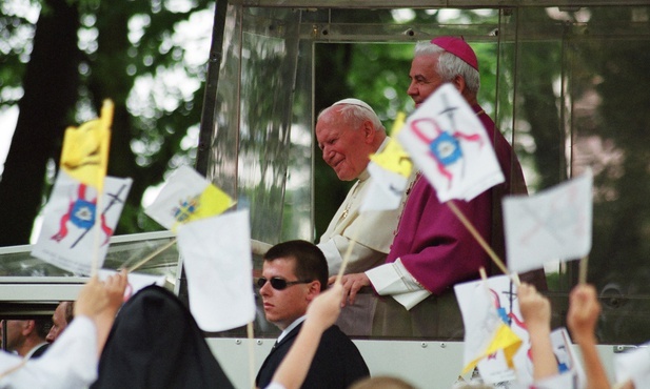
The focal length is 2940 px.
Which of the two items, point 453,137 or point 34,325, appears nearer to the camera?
point 453,137

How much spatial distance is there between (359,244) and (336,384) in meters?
2.69

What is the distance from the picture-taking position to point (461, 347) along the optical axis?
13.7 m

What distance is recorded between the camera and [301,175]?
56.7 ft

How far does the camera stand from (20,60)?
29.3 meters

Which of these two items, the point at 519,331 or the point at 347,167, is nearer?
the point at 519,331

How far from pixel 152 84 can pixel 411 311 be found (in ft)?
55.5

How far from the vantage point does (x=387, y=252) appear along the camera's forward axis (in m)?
14.9

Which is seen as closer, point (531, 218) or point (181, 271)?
point (531, 218)

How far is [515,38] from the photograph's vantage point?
571 inches

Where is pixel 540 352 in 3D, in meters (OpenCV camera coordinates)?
(0.66, 0.48, 8.98)

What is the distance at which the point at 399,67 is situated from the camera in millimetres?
30625

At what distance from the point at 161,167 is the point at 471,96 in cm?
1601

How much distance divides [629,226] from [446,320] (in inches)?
38.5

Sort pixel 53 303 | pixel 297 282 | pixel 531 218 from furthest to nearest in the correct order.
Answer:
pixel 53 303
pixel 297 282
pixel 531 218

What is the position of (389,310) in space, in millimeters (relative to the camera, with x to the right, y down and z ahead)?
(306, 554, 13969)

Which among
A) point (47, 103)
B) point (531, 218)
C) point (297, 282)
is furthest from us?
point (47, 103)

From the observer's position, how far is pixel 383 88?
1228 inches

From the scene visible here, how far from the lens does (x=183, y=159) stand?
30.6 meters

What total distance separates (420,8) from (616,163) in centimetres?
190

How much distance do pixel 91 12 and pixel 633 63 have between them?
1611cm

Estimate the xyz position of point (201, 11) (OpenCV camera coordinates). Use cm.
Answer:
(-125, -186, 2973)

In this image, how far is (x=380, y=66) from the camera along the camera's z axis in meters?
30.3
